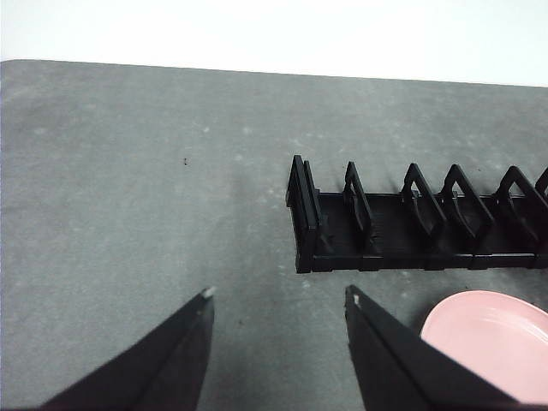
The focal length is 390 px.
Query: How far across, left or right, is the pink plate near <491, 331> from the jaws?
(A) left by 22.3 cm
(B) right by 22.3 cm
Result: B
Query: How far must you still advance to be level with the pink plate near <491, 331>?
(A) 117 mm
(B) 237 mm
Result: B
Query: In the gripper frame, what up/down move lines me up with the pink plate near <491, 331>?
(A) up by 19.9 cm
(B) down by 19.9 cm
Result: B
